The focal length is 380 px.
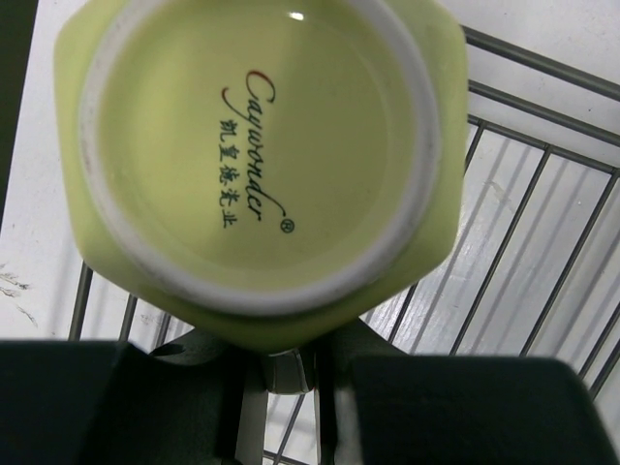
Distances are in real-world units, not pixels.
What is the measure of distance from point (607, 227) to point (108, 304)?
0.27 m

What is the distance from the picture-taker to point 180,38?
66 millimetres

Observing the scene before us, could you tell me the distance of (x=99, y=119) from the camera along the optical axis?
6.4cm

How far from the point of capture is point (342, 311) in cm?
7.2

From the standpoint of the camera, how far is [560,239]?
0.19m

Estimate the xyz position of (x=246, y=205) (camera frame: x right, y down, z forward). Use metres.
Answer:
(-0.011, -0.005, 0.068)

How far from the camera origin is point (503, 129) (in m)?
0.18

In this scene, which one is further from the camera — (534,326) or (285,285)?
(534,326)

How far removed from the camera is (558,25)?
16.8 cm

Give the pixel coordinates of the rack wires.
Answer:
(570,258)

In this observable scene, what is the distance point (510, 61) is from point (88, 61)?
0.577ft

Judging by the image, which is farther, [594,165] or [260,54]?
[594,165]

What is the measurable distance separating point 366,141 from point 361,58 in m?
0.01

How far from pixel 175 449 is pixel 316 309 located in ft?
0.11

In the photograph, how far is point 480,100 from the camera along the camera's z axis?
17.7 cm

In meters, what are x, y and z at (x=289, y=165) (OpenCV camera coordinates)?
(-0.003, -0.013, 0.068)

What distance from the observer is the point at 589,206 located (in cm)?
18.4

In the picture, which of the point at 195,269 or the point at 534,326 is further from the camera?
the point at 534,326
